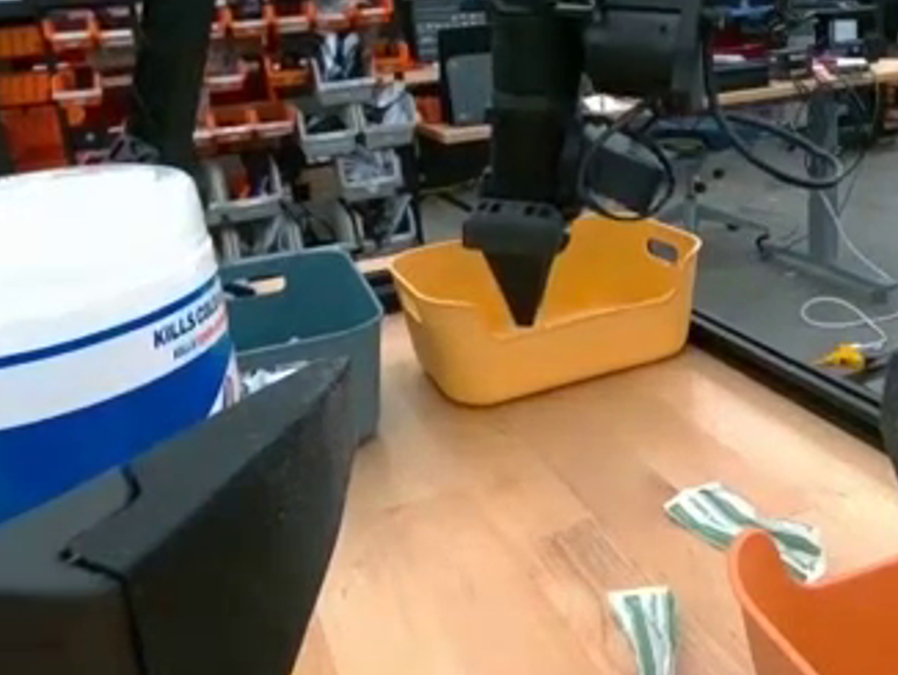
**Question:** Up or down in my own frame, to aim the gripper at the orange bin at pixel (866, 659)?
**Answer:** down

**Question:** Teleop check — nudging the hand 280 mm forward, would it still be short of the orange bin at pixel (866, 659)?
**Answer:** no

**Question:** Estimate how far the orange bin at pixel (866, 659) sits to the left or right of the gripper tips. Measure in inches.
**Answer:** 4.2 in right

